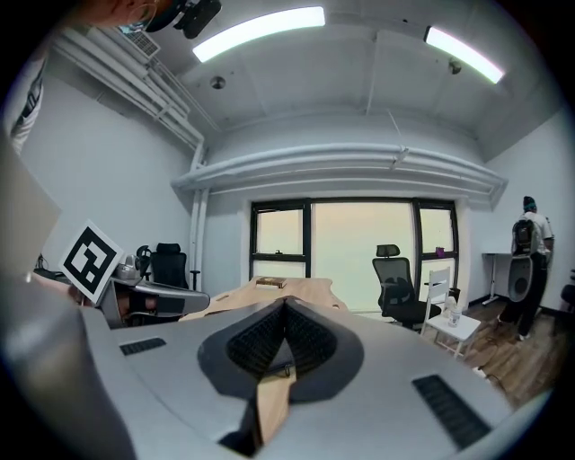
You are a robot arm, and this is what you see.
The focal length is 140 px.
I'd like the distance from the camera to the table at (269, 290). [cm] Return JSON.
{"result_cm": 94}

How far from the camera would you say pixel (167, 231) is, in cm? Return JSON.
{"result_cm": 163}

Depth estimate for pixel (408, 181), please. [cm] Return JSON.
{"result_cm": 135}

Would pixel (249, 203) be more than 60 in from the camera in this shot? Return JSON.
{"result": true}

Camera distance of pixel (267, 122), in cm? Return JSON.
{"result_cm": 178}

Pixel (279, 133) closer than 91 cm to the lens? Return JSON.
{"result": false}

